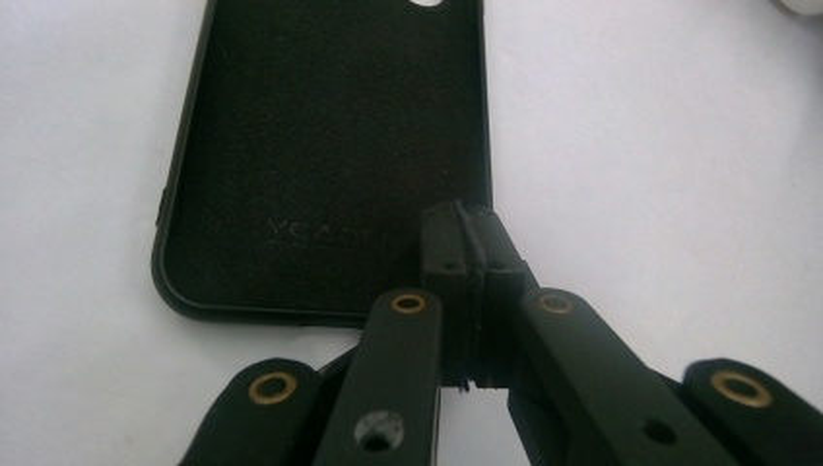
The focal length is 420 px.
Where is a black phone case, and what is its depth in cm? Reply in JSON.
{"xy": [332, 138], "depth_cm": 10.1}
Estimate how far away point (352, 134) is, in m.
0.103
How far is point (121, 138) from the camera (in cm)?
9.9
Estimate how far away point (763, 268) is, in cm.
15.8
